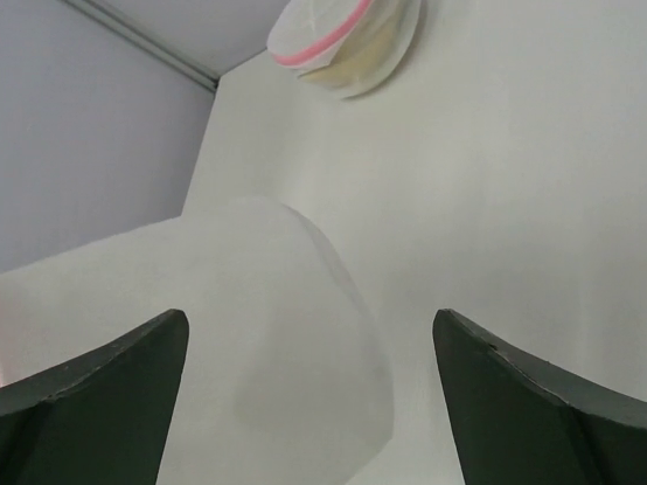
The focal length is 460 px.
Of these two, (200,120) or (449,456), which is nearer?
(449,456)

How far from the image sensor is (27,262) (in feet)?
2.33

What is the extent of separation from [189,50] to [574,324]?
2.683ft

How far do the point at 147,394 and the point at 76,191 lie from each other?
0.76 meters

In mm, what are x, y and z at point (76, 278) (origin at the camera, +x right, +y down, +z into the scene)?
(-108, 16, 199)

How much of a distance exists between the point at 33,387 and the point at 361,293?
0.37 metres

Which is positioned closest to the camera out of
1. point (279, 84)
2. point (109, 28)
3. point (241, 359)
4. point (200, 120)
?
point (241, 359)

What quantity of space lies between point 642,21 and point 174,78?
787 millimetres

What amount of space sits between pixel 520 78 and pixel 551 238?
15.3 centimetres

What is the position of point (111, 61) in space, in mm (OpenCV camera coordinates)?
(-378, -323, 817)

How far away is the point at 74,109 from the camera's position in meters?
0.77

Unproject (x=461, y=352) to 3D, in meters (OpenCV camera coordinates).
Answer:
(0.038, 0.030, 0.125)

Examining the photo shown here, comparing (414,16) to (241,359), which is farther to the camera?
(414,16)

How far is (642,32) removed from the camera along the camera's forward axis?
33.1 centimetres

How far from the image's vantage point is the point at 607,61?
0.34 meters

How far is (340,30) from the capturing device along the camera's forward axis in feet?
1.47

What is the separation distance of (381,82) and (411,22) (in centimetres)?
6.6

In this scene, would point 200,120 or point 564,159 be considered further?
point 200,120

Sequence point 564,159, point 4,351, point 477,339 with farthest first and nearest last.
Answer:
point 564,159 → point 4,351 → point 477,339

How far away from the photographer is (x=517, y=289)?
0.33 metres

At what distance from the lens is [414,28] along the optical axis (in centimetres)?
48.8

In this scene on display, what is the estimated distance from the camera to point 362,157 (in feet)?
1.67

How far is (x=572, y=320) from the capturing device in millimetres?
297
